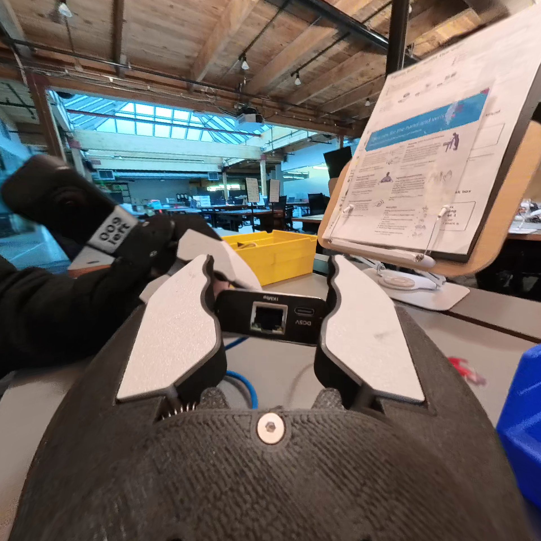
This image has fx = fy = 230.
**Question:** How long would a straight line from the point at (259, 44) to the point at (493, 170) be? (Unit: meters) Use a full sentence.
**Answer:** Going straight from the point at (259, 44) to the point at (493, 170) covers 5.063 meters.

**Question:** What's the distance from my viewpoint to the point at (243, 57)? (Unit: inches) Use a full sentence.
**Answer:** Seen from the camera, the point at (243, 57) lies at a depth of 155.7 inches.

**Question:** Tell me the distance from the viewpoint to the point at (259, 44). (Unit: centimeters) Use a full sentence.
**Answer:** The point at (259, 44) sits 380.6 centimeters from the camera.

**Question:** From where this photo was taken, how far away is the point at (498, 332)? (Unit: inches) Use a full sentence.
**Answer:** From the viewpoint of this photo, the point at (498, 332) is 13.0 inches away.

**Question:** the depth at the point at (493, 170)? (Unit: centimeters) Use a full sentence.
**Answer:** Along the camera's viewing axis, the point at (493, 170) is 32.3 centimeters out.

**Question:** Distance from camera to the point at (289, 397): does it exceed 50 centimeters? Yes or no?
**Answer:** no

